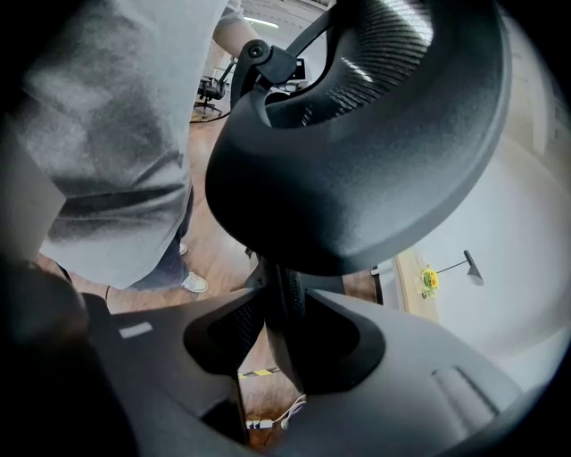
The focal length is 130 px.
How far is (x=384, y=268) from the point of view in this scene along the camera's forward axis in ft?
4.993

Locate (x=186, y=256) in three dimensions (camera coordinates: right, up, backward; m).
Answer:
(-0.685, -0.227, -0.797)

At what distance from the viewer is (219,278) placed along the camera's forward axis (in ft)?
2.770

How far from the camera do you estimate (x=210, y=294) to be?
2.509 ft

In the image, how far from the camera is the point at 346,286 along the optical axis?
1.348 meters

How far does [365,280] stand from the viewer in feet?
5.034

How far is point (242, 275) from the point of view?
927mm

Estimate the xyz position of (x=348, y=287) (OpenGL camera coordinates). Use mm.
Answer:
(708, -718, -1346)

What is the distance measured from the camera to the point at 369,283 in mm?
1551

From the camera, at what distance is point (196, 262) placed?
0.815 metres

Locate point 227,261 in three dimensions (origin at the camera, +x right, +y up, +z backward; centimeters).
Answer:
(-42.3, -27.2, -92.0)

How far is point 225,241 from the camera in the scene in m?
0.982
